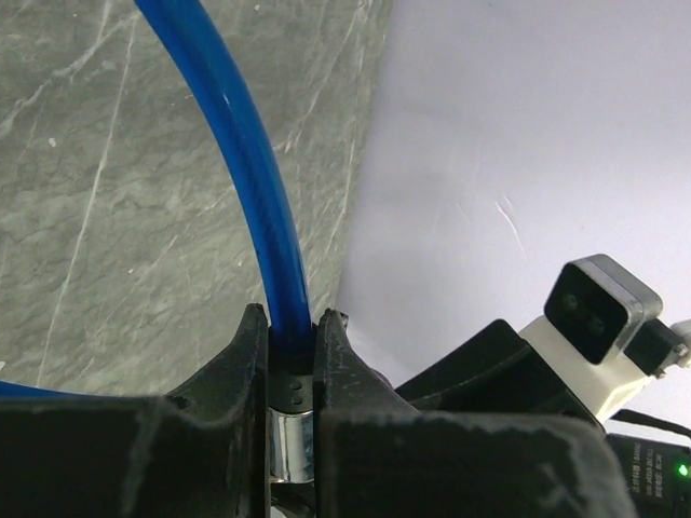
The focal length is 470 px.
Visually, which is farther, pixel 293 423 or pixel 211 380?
pixel 293 423

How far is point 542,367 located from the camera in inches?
9.25

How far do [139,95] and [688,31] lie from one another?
0.548 metres

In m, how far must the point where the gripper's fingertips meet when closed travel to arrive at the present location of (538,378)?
0.143

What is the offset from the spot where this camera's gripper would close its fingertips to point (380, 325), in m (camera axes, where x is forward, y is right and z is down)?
(0.627, 0.071, 0.091)

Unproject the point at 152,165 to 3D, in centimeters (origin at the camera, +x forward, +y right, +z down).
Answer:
(30.9, -13.1, -6.3)

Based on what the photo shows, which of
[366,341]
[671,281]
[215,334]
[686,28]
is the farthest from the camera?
[366,341]

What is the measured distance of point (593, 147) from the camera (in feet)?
1.862

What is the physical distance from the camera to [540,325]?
253 millimetres

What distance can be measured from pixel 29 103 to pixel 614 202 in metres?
0.596

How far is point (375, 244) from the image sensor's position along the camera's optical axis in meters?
0.732

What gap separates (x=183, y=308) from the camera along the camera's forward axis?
0.390 m

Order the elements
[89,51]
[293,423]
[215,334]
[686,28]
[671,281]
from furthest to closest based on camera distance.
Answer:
[671,281] → [686,28] → [215,334] → [89,51] → [293,423]

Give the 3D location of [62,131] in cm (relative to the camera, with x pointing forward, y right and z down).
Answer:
(24.4, -15.4, -7.0)

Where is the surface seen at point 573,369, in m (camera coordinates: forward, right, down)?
(0.238, 0.114, 0.055)

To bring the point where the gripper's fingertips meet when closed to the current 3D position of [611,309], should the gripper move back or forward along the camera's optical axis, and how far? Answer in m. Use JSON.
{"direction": "forward", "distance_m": 0.076}

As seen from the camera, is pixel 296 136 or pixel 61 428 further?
pixel 296 136

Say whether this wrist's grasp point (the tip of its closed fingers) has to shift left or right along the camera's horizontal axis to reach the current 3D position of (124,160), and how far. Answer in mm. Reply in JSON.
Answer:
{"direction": "left", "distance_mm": 126}

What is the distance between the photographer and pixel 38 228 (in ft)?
0.818

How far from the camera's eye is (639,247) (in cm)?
57.9

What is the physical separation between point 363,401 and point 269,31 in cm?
36.8

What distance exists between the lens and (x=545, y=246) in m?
0.625

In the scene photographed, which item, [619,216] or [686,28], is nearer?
[686,28]

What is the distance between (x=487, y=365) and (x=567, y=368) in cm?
4.1

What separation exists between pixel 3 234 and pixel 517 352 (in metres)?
0.272

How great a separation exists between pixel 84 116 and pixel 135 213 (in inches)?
2.96

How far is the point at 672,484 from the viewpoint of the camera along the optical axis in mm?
243
